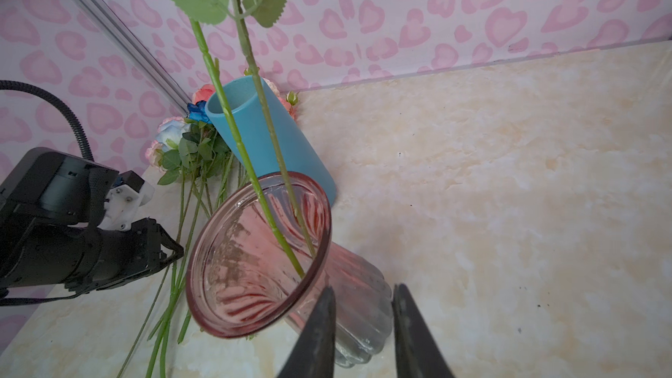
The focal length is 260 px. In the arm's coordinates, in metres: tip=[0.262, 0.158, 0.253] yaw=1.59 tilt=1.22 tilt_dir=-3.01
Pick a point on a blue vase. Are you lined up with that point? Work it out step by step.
Blue vase: pixel (302, 161)
Where the gripper would land if lowered vertically: (426, 366)
Offset right in the image ≈ -0.118 m
Offset up in the image ≈ 0.200 m
Image right, in the arm's axes = (cos(yaw), sin(yaw)) = (cos(1.59), sin(1.59)) = (-0.019, 1.000)
Image up, in the arm's axes = (-sin(yaw), cos(yaw)) = (-1.000, -0.019)
Move = offset right · image right + offset up · image up = -0.118 · (-0.019, 1.000) + 0.200 · (-1.000, -0.019) = (-0.198, -0.122) m
Goal = tip + move = (0.262, 0.158) + (-0.198, -0.122) = (0.064, 0.036) m
Distance to move = √((-0.198)² + (-0.122)²) = 0.233 m
Lined up (within 0.02 m)? 0.233 ≥ 0.02, so no
